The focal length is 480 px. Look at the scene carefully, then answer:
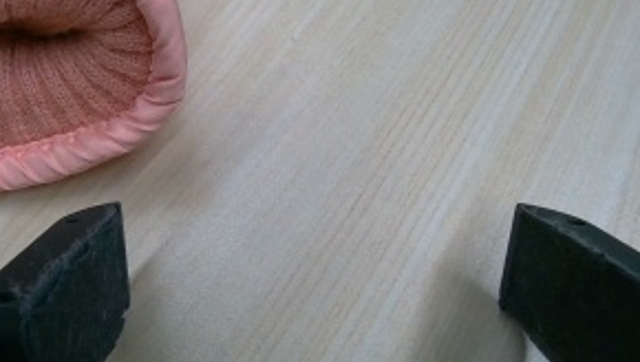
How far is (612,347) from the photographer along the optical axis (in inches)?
2.77

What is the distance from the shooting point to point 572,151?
129 millimetres

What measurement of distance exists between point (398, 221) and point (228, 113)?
5.2cm

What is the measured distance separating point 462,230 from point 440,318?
0.022 meters

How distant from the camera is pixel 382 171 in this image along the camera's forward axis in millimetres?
120

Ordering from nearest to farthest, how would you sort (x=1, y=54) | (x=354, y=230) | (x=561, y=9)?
(x=1, y=54)
(x=354, y=230)
(x=561, y=9)

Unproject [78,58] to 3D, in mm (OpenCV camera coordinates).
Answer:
(-48, -25, 92)

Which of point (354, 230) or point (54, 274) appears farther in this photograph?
point (354, 230)

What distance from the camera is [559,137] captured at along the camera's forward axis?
0.130 metres

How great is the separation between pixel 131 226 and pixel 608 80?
13.4cm

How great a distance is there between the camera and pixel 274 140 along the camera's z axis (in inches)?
4.80

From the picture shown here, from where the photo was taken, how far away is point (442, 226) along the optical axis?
0.373 feet

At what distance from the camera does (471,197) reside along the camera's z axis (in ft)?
0.389

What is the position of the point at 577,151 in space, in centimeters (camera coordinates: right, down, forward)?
(6.5, -0.7, 12.9)

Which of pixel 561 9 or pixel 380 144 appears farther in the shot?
pixel 561 9

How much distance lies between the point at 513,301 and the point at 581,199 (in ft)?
0.123

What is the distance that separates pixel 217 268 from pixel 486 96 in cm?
8.6

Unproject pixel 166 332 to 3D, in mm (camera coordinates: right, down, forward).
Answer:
(-32, 31, 95)

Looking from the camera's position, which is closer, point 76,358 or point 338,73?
point 76,358

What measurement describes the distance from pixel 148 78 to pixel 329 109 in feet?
0.166

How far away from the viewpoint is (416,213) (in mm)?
115

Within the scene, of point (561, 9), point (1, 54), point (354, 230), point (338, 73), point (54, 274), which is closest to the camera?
point (54, 274)

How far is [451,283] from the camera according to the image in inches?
4.19
